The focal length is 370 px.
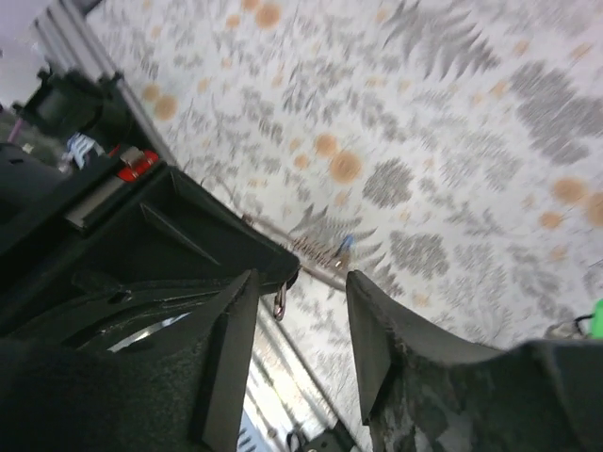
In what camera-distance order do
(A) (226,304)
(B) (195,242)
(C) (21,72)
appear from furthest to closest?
1. (C) (21,72)
2. (B) (195,242)
3. (A) (226,304)

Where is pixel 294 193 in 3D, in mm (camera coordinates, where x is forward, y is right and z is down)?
(478, -13, -47)

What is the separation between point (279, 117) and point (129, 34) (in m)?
0.312

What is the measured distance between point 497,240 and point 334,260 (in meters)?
0.187

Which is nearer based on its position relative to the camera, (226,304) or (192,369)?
(192,369)

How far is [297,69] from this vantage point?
505 millimetres

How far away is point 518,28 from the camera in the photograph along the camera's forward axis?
0.441 m

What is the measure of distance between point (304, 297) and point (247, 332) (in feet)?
1.101

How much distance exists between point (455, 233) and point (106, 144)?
0.498m

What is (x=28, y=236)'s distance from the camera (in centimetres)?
14.0

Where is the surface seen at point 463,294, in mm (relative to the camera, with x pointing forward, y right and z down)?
(410, 176, 71)

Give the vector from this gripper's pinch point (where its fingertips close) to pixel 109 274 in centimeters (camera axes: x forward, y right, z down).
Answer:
(0.7, -8.2, 0.0)

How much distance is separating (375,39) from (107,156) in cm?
42.8

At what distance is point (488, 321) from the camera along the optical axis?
399 millimetres

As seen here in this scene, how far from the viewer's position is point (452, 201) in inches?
16.86

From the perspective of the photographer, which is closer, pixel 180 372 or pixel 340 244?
pixel 180 372

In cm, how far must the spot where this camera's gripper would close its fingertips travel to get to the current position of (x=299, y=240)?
31.7

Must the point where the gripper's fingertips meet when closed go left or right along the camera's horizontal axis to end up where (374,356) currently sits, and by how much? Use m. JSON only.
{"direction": "right", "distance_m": 0.019}

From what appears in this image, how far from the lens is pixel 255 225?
1.587ft

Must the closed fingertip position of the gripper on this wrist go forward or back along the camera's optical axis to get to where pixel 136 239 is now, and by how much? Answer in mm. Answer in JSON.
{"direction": "forward", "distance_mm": 21}

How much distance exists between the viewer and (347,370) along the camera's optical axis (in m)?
0.427

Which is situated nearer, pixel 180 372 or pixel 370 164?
pixel 180 372

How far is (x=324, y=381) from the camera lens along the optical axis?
431mm

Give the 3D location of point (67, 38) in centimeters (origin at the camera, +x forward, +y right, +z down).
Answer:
(62.2, -40.5, -32.8)

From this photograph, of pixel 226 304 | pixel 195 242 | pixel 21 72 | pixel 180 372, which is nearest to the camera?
pixel 180 372

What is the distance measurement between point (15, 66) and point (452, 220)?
503 mm

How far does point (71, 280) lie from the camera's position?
14.6 centimetres
